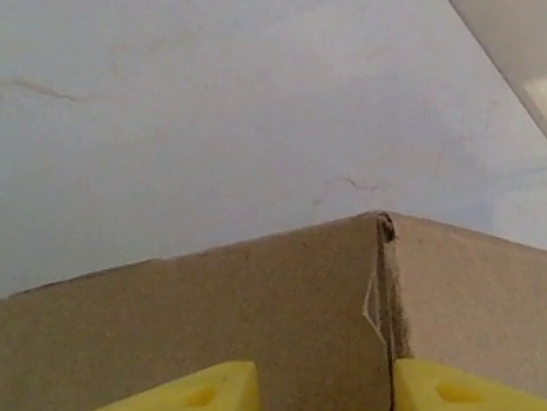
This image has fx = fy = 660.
Q: Which one is closer up, the surface at <154, 2> or the surface at <327, 327>?
A) the surface at <327, 327> B) the surface at <154, 2>
A: A) the surface at <327, 327>
Q: Camera-wise, the surface at <337, 330> or the surface at <418, 182>, which is closer?
A) the surface at <418, 182> B) the surface at <337, 330>
A: B) the surface at <337, 330>
Q: 29 centimetres — is the surface at <74, 371> closer than that to the camera?
A) No B) Yes
A: B) Yes
Q: How far does the surface at <472, 384> lie from the point of view of this shot?
A) 27.7 centimetres B) 8.2 centimetres C) 15.0 centimetres D) 4.4 centimetres
A: B) 8.2 centimetres
Q: How much distance separates the camera from the surface at <391, 7>?
A) 46.8 centimetres B) 23.9 centimetres
A: A) 46.8 centimetres
